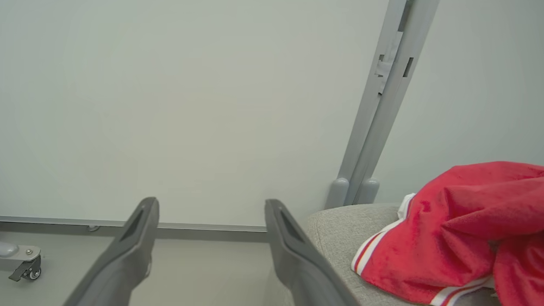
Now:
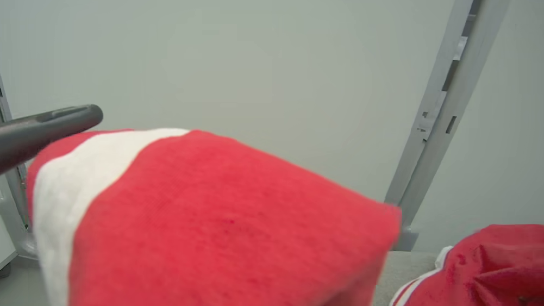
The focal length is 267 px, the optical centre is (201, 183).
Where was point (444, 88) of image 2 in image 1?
[400, 28]
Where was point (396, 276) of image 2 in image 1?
[358, 231]
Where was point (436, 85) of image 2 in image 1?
[392, 26]
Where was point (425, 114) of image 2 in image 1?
[381, 57]
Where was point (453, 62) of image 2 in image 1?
[407, 1]
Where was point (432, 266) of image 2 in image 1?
[395, 217]
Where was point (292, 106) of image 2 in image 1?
[242, 57]
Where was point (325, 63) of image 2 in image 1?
[274, 5]
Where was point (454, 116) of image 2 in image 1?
[411, 57]
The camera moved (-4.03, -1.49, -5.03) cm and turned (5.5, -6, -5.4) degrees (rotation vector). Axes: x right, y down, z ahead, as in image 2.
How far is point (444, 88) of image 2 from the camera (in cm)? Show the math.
Same point in image 1: (400, 28)
Lens distortion: too large to triangulate
Depth by eye: about 48.8 cm
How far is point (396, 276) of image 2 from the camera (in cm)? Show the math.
Same point in image 1: (358, 231)
Lens distortion: small
Corrected for the turn = (358, 231) rotated by (-5.5, 6, 5.4) degrees = (396, 280)
Disparity in y = 280 - 276 = 4 px, too small to triangulate
Depth by eye: about 33.6 cm
